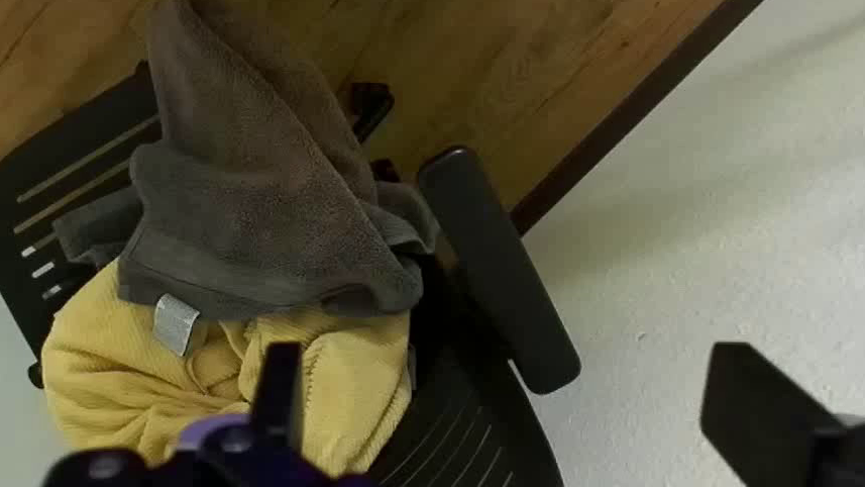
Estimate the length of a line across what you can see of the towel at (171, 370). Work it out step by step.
Actual span ≈ 37.0 cm
Opposite edges: (43, 348), (404, 410)
Apparent span = √((404 - 43)² + (410 - 348)²) = 366 px
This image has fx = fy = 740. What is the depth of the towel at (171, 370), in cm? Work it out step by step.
Depth = focal length · actual span / apparent span = 740 · 37.0 / 366 = 74.8 cm
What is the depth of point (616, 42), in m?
1.28
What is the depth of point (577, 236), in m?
1.12
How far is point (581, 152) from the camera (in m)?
1.30
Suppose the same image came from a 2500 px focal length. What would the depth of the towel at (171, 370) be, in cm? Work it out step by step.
Depth = focal length · actual span / apparent span = 2500 · 37.0 / 366 = 252.7 cm
